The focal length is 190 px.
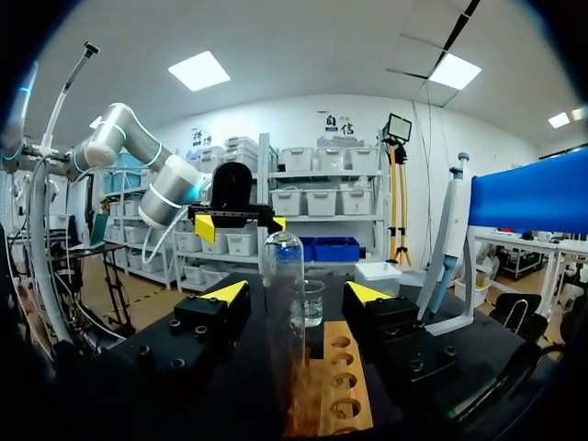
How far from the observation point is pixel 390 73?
5.452ft

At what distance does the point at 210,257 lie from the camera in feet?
6.261

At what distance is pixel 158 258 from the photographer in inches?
90.76

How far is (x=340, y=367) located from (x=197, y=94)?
3.011 metres

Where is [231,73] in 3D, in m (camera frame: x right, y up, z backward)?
(-0.784, 1.680, -1.760)

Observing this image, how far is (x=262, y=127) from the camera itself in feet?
7.902

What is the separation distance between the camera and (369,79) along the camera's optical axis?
6.126 ft

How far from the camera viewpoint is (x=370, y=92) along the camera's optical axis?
214.3 centimetres

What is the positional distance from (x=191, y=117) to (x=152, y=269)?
2487 millimetres

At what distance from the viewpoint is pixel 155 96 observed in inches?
72.04

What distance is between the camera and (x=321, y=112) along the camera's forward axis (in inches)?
90.95

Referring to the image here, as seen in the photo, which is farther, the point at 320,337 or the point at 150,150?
the point at 150,150

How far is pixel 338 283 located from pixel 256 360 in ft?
1.278

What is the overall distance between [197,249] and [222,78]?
207.7 centimetres

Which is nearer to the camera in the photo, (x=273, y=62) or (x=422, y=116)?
(x=273, y=62)

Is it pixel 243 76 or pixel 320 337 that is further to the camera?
pixel 243 76

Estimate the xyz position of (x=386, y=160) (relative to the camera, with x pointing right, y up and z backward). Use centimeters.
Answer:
(85.6, 52.2, -169.0)
